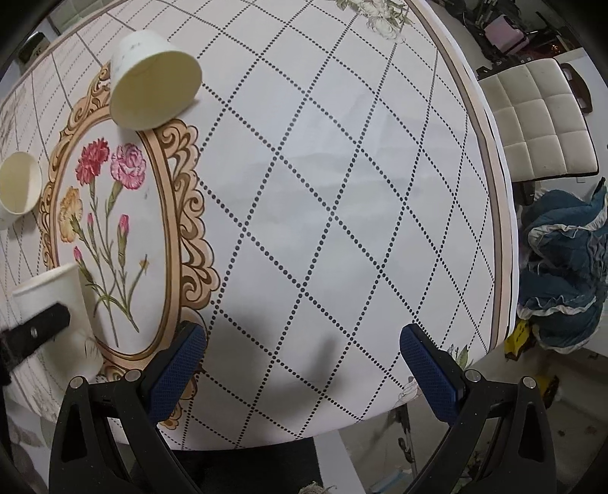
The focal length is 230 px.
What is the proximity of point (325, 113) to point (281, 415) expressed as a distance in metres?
0.28

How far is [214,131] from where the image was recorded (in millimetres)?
156

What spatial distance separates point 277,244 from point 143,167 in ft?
0.43

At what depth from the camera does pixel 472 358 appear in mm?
227

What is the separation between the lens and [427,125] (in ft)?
0.60

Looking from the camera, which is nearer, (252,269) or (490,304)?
(252,269)

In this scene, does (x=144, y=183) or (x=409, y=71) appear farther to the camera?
(x=409, y=71)

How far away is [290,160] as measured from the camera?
16.9cm

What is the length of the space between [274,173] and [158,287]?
12.8cm

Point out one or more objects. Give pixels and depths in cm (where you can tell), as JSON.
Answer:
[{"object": "table", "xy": [342, 189], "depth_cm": 17.7}, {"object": "padded white chair", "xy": [539, 117]}]

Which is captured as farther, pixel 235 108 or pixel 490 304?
pixel 490 304

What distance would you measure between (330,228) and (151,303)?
0.16m

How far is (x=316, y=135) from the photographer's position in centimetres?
16.9

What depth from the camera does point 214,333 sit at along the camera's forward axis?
0.565 feet

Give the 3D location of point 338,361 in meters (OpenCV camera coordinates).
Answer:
(0.032, 0.091, 0.192)

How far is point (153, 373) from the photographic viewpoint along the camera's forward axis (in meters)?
0.07

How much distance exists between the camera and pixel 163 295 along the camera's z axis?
162 millimetres

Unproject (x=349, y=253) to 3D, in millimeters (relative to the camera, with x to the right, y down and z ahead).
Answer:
(37, -3, 183)
